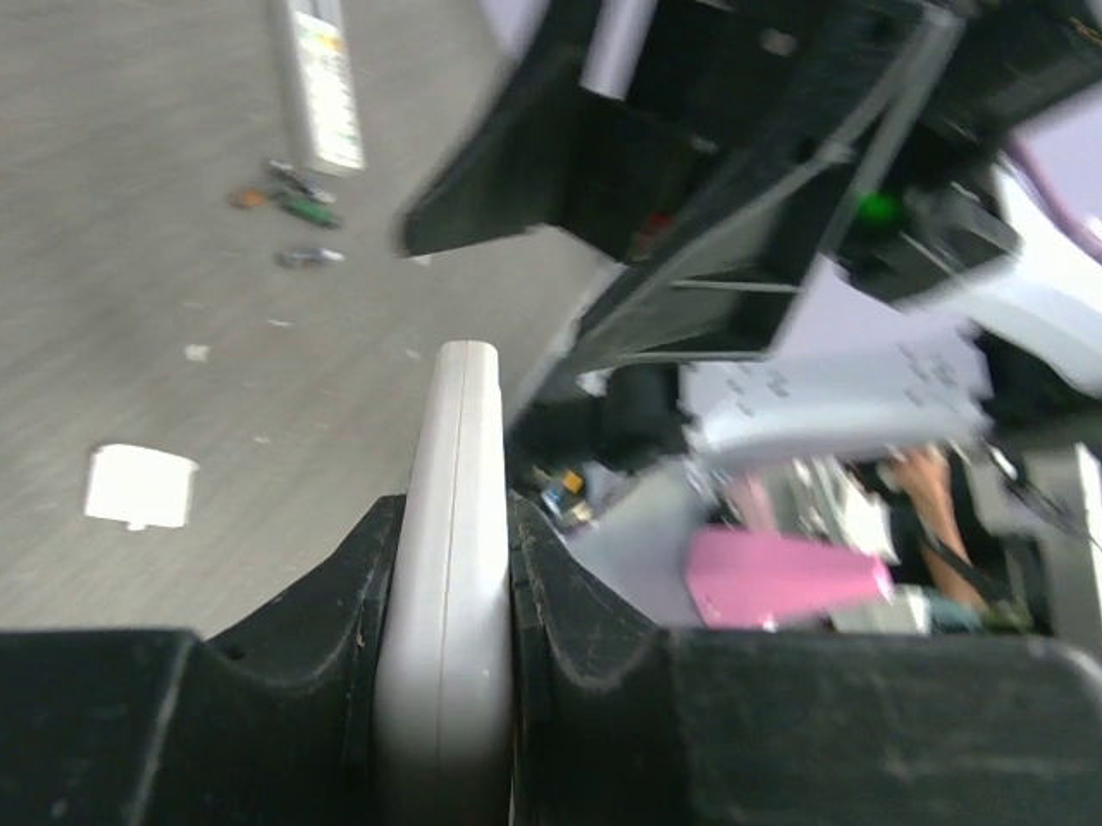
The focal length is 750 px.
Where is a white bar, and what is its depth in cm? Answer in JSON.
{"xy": [443, 678], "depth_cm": 8.9}
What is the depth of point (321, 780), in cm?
6.9
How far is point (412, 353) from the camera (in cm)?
56.5
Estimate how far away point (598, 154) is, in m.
0.260
